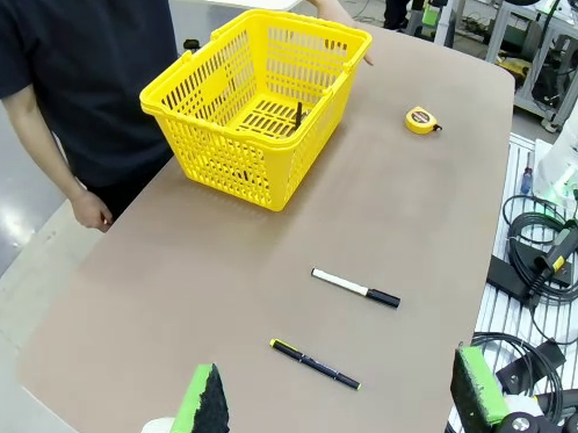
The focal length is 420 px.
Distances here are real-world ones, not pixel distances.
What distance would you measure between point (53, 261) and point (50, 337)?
4.357 ft

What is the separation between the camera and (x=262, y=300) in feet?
1.948

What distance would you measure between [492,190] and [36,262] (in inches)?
71.74

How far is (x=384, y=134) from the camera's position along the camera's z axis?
32.16 inches

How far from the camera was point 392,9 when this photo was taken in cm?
259.6

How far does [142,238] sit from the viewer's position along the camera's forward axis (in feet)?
2.163

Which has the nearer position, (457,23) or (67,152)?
(67,152)

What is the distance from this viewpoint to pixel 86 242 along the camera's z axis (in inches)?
68.62

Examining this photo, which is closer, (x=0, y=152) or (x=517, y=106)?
(x=0, y=152)

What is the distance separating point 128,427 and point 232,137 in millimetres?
405

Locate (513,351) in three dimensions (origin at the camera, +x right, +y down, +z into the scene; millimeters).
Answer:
(418, 249, 678)

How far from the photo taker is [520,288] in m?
0.746

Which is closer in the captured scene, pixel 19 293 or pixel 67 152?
pixel 67 152

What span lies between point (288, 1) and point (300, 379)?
116.5 cm

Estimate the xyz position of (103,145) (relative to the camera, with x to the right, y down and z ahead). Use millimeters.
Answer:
(-374, -145, 787)

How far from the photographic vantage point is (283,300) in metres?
0.594

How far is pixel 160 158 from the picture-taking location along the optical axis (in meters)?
0.883

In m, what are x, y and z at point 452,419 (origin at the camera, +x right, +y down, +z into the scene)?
(0.270, 0.337, 0.605)

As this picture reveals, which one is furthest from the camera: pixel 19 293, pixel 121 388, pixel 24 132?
pixel 19 293

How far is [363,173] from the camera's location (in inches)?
29.39

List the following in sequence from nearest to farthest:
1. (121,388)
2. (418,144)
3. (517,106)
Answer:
(121,388) → (418,144) → (517,106)

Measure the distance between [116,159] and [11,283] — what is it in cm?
127.5

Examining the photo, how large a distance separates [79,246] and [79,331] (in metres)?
1.328
